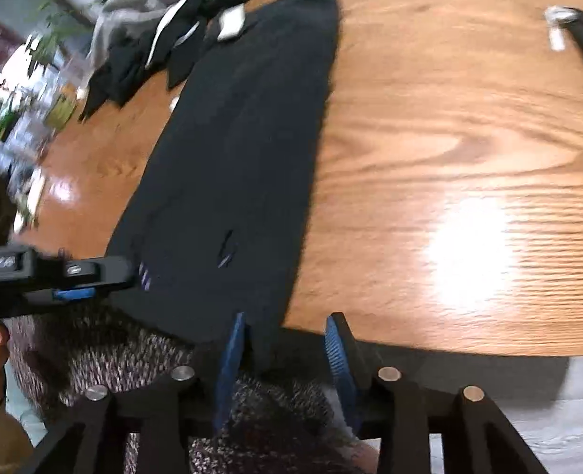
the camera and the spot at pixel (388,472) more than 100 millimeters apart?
No.
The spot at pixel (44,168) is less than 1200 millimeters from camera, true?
Yes.
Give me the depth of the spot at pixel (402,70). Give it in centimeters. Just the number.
18.0
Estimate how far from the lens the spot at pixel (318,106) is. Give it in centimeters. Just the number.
19.7
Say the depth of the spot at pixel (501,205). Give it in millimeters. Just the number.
134
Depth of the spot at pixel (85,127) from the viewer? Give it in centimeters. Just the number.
42.5
